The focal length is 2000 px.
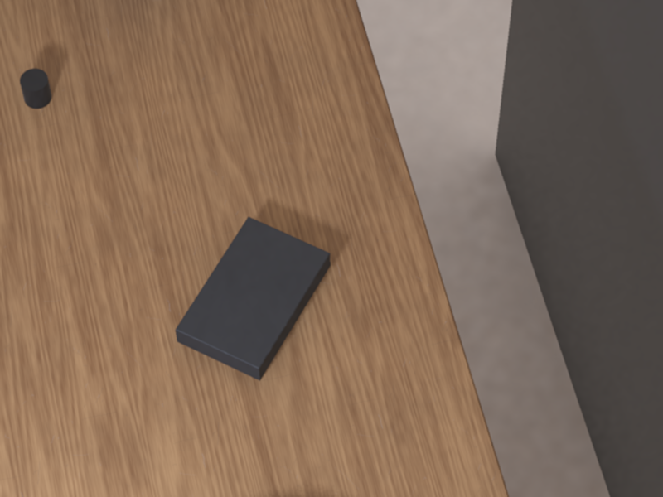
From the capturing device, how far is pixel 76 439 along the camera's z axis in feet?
6.055

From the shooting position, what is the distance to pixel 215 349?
1.868 m

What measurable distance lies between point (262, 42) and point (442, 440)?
19.22 inches

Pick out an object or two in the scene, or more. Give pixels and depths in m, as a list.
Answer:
- cap (36, 88): 2.013 m

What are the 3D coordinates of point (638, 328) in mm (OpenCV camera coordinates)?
(375, 98, 2446)

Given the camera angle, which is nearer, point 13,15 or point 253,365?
point 253,365

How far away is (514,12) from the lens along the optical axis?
2.758 meters

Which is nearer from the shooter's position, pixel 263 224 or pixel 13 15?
pixel 263 224

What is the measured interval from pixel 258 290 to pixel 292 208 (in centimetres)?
11.5

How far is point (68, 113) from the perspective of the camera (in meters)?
2.034

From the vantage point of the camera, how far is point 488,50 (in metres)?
3.183

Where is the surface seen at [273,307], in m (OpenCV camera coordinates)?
(-0.055, 0.056, 1.887)

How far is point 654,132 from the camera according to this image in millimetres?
2209

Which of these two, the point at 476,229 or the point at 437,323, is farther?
the point at 476,229

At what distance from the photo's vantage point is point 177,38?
6.832 feet

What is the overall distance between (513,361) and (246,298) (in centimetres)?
106.7

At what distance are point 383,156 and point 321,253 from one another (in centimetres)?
14.3

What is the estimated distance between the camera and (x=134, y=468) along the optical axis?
1.830 m
